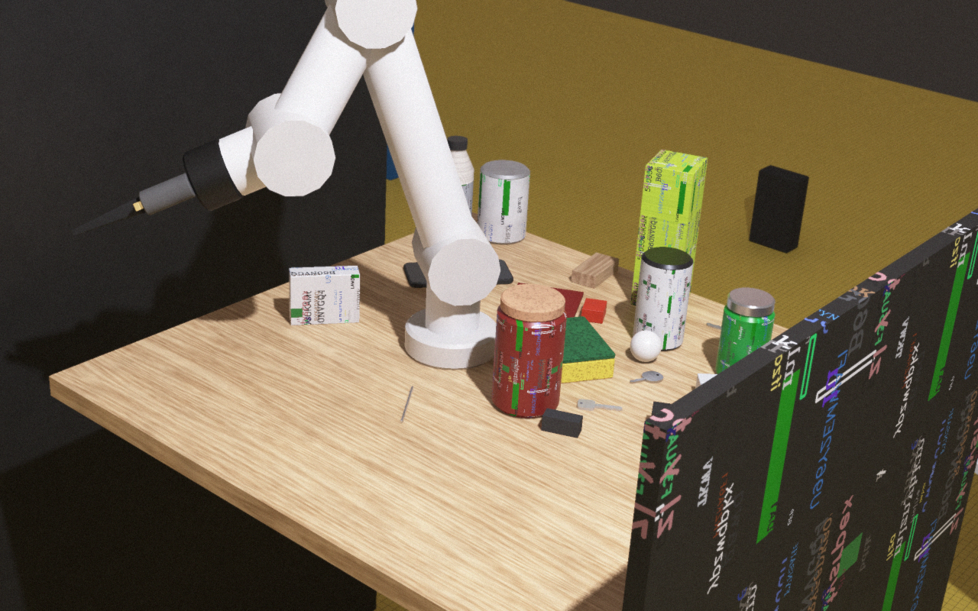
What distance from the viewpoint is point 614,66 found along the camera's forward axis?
244.56 inches

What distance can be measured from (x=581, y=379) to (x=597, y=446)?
0.150m

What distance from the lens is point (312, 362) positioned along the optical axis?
5.685 feet

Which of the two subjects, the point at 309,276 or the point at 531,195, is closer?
the point at 309,276

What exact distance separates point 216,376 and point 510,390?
0.360m

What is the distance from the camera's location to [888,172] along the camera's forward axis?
202.21 inches

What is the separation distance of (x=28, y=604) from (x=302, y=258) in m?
0.660

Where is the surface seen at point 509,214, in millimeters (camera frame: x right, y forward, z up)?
(30, 2071, 134)

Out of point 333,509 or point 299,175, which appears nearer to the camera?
point 333,509

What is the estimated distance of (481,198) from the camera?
2.080 meters

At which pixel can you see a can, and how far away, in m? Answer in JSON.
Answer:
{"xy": [664, 295], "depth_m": 1.771}

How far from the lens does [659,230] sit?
6.138 ft

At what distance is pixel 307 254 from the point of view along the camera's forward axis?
88.07 inches

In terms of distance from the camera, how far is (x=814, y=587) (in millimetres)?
1445

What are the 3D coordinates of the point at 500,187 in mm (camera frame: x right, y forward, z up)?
(17, 2051, 173)

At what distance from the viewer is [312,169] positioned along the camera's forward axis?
155.2 centimetres

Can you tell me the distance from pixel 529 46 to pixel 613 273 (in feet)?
14.914

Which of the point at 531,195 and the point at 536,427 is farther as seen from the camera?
the point at 531,195

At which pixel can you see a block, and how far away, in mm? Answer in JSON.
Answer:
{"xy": [594, 310], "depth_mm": 1867}
